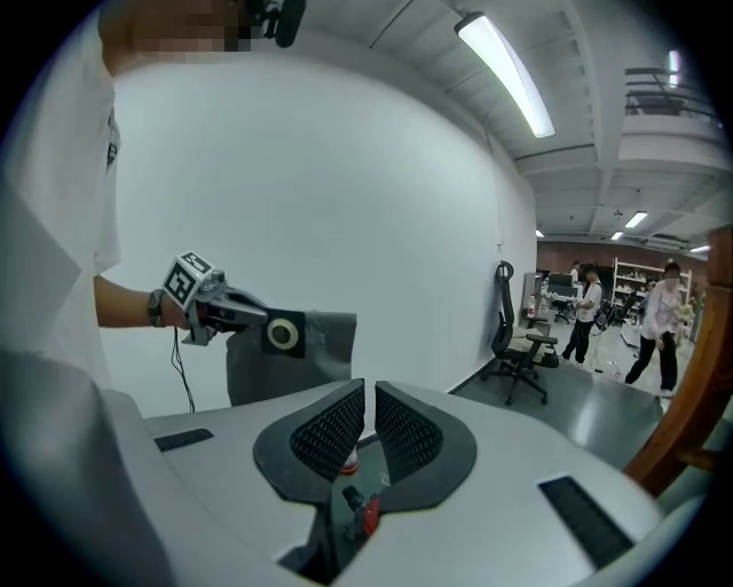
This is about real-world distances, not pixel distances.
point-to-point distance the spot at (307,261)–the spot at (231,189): 37 centimeters
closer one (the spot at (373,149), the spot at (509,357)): The spot at (373,149)
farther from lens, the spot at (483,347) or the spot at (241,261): The spot at (483,347)
